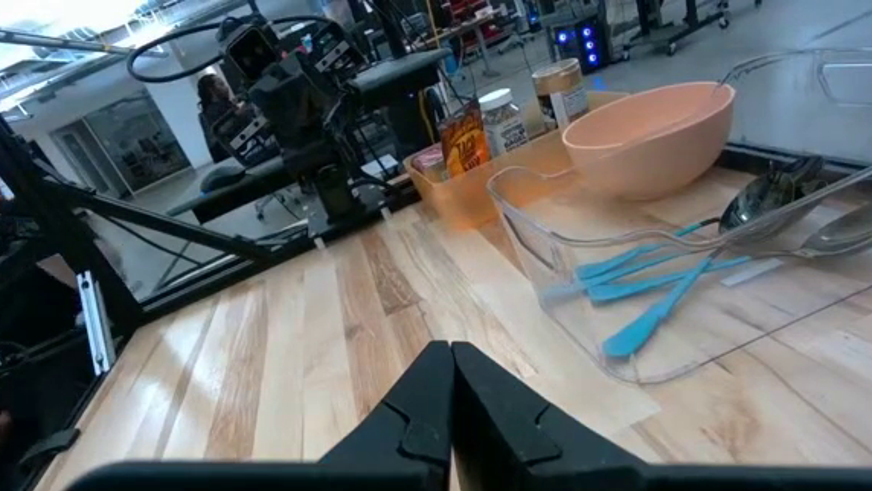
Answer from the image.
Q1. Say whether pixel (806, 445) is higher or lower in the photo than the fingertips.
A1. lower

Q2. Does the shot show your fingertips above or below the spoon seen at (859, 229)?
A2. below

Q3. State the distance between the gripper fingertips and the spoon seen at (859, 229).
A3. 370 mm

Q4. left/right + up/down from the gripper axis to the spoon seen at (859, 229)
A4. right 293 mm, down 30 mm

